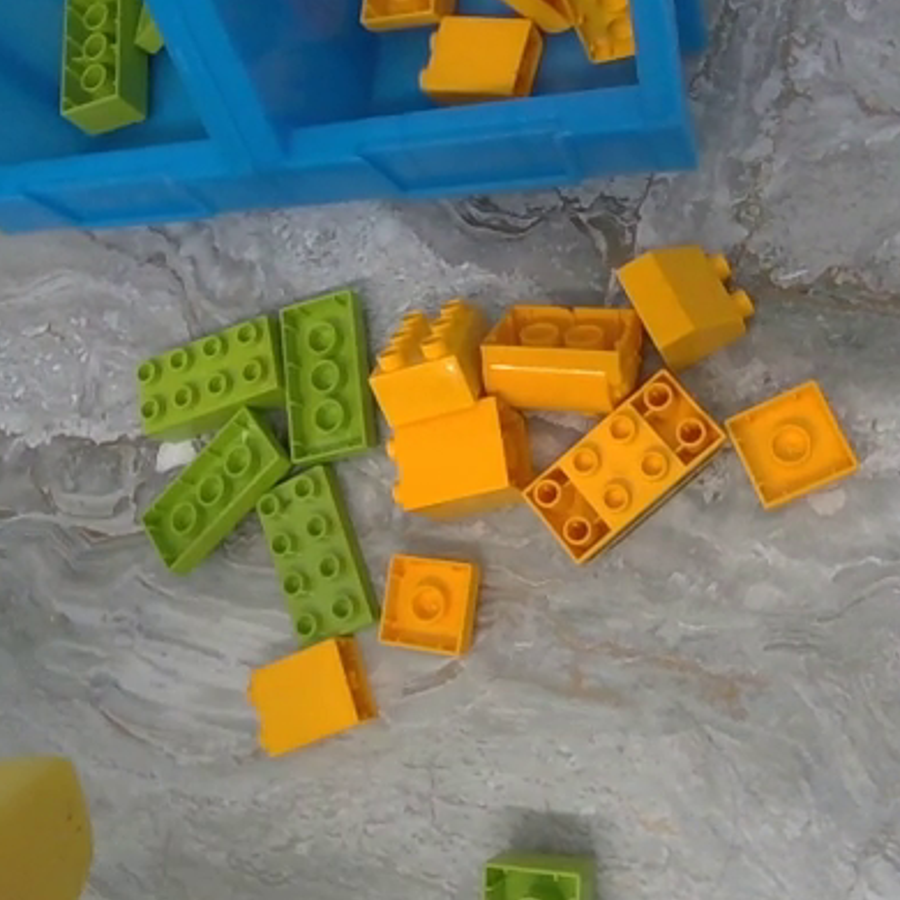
Which direction, right or left as seen in the image, should the orange lego at <661, 437> be nudged to get it farther from the long green lego at <199, 384>? Right.
Which side of the frame should the arm head for if it wants to avoid the long green lego at <199, 384>: right or left? Right.
